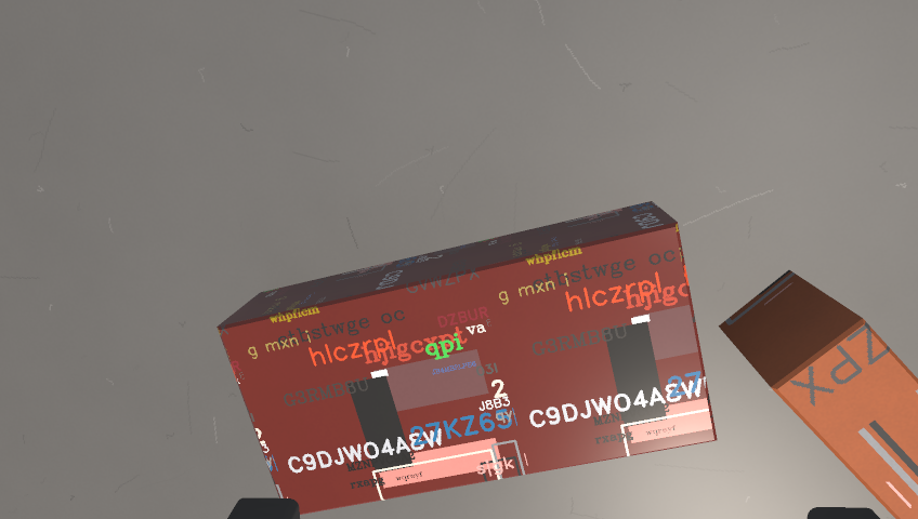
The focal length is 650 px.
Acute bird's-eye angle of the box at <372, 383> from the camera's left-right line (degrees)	15°
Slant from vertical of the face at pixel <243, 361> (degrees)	90°
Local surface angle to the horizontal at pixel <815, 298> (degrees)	90°
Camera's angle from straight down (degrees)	16°
